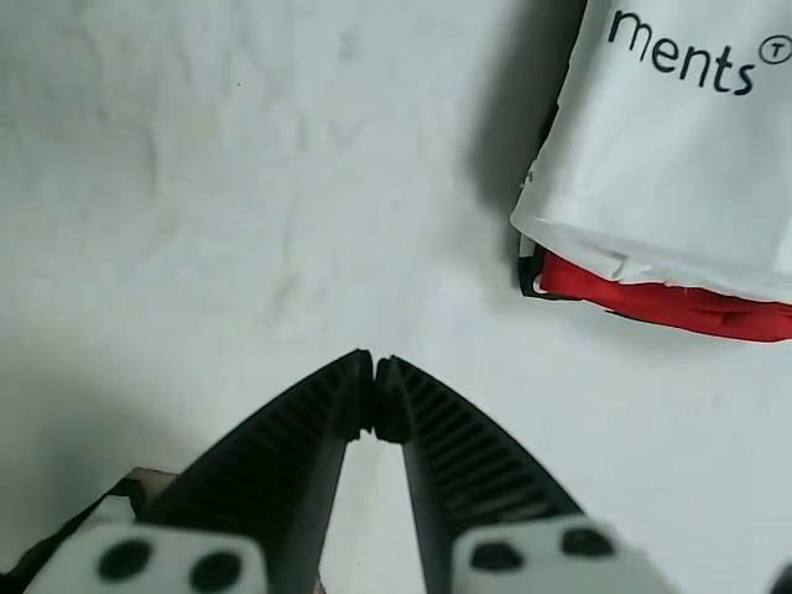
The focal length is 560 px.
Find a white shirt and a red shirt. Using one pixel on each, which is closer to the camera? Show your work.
White shirt: at (681, 137), depth: about 21.8 cm
Red shirt: at (656, 291), depth: about 24.4 cm
Compare the depths: 21.8 < 24.4
Answer: white shirt
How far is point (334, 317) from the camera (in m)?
0.25
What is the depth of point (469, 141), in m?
0.25
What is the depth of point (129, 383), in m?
0.23
